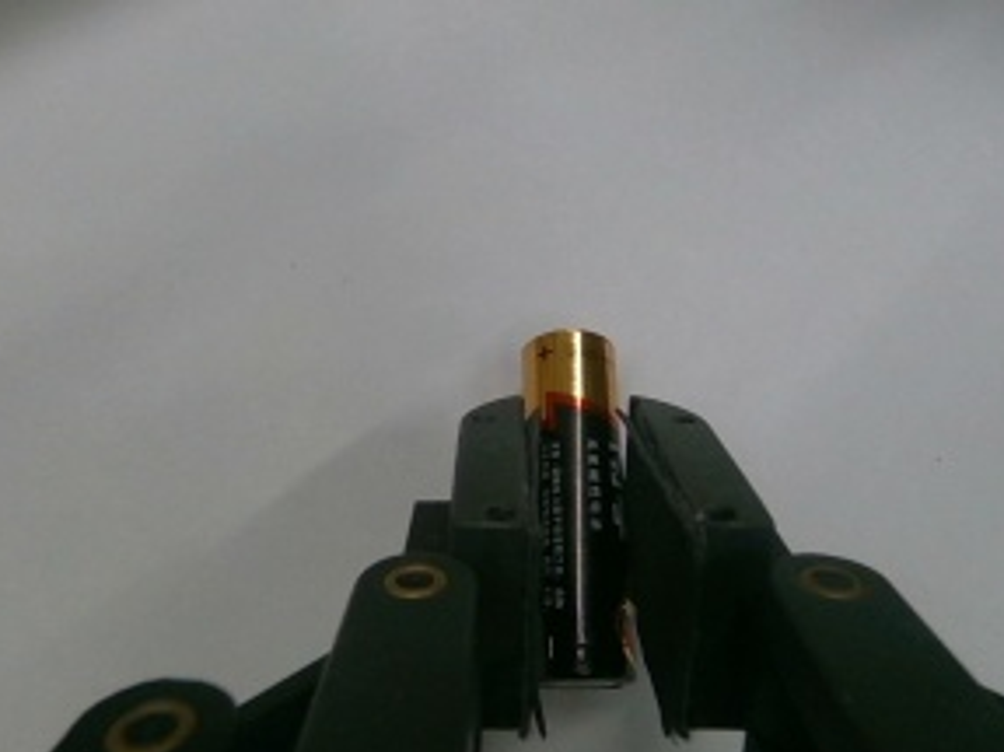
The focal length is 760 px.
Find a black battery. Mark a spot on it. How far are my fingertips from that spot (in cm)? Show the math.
Where the fingertips would meet: at (562, 470), depth ≈ 11.4 cm
Black battery: at (578, 526), depth ≈ 9.1 cm
Ahead = object depth − fingertip depth = 9.1 − 11.4 = -2.3 cm
Right of the fingertips ≈ 0.0 cm
Down from the fingertips ≈ 0.5 cm
Distance = √(ahead² + right² + down²) = √((-2.3)² + 0.0² + 0.5²) = 2.4 cm
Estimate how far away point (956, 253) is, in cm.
14.5
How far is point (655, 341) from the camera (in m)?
0.130
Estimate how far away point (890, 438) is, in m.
0.127
